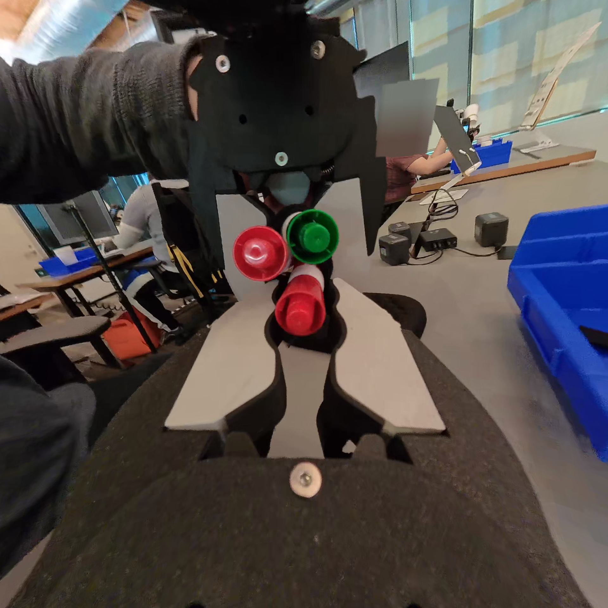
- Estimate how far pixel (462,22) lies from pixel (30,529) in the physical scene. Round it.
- 544 cm
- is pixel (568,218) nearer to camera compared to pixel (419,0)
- yes
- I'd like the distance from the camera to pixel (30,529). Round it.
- Close to 21 cm.
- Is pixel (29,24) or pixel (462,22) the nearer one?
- Going with pixel (29,24).
